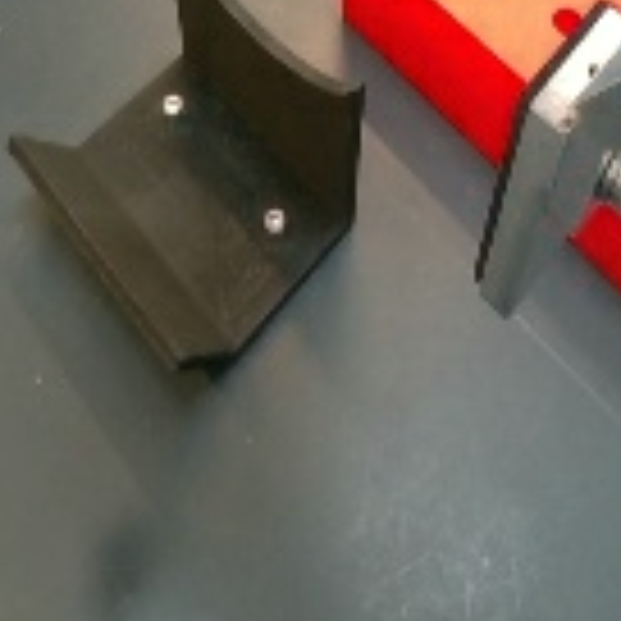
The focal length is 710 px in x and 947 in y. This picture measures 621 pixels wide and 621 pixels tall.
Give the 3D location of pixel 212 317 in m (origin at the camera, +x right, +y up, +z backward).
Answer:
(-0.043, -0.002, -0.317)

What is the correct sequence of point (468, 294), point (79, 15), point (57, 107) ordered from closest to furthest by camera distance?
point (468, 294) < point (57, 107) < point (79, 15)

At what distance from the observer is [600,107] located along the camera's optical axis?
0.328 ft

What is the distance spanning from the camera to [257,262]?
0.327 meters

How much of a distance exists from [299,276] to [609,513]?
14.9cm

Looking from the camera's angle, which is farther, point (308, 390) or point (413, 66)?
point (413, 66)

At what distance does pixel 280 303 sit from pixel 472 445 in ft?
0.310

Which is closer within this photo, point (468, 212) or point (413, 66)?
point (468, 212)

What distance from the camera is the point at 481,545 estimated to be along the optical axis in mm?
288

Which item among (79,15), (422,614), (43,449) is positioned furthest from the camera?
(79,15)

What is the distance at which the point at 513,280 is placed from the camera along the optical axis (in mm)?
126

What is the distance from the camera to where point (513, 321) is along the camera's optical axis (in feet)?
1.066

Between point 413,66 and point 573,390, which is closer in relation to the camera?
point 573,390

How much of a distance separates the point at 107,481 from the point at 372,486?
0.355ft

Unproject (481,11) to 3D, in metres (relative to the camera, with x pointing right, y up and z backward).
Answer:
(0.081, 0.106, -0.329)

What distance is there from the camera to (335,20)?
0.395 meters

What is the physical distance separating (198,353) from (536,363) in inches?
5.82

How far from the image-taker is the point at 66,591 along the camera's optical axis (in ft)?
0.920

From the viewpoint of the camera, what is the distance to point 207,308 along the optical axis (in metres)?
0.318

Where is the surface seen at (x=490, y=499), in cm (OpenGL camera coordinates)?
(7.3, -5.7, -29.5)

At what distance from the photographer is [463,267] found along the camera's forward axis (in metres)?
0.335

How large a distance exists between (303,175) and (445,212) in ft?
0.231

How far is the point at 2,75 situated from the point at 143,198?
0.364 feet
